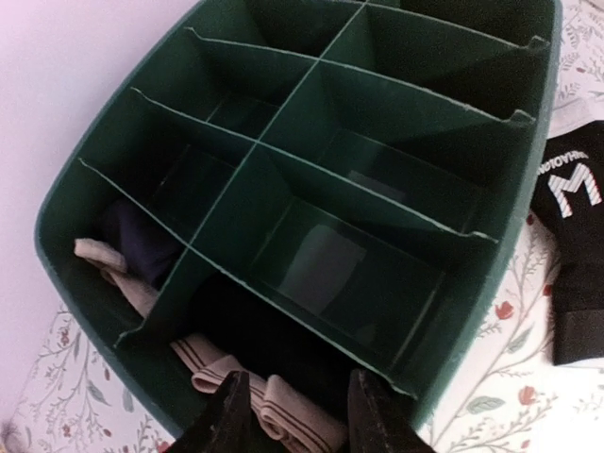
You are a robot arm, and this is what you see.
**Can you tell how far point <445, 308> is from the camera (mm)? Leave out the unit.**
141

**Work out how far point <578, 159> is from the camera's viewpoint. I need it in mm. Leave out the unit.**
158

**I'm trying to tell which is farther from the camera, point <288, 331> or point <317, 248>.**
point <317, 248>

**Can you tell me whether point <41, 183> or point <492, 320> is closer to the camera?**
point <492, 320>

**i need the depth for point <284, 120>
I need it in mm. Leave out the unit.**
160

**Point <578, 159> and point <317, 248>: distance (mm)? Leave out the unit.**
189

